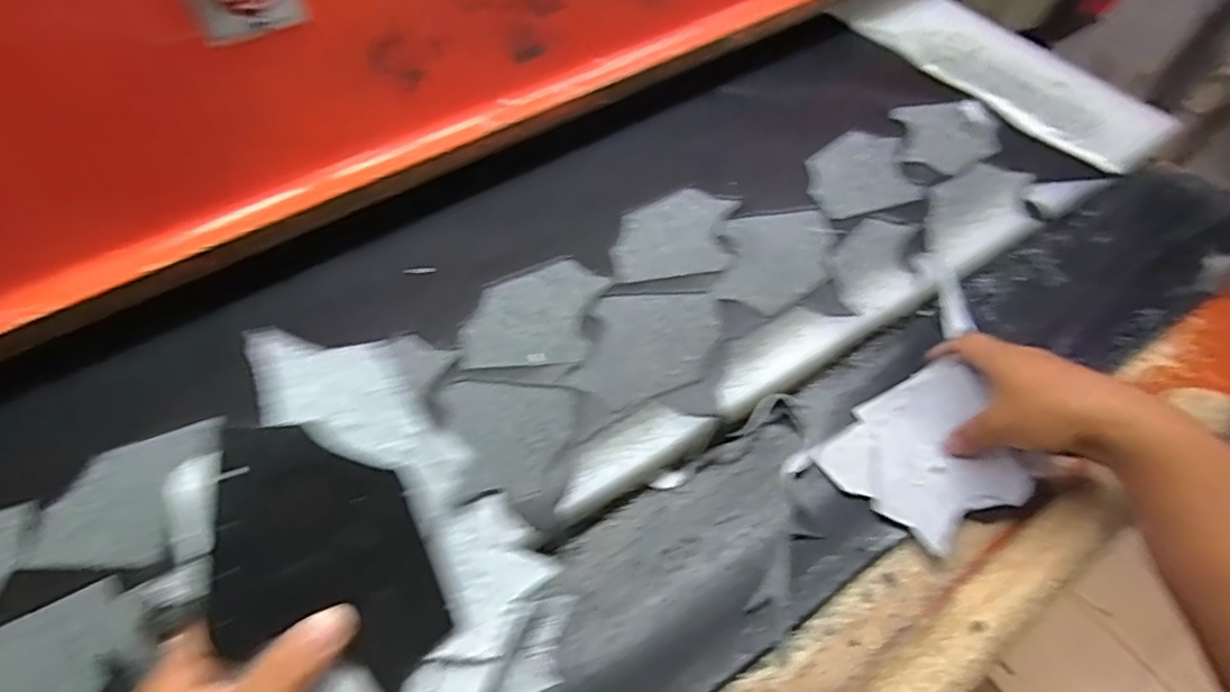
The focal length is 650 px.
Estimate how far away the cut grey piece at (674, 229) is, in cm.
61.3
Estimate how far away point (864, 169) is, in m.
0.64
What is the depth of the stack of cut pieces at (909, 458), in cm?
48.3
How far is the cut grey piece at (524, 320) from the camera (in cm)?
55.3
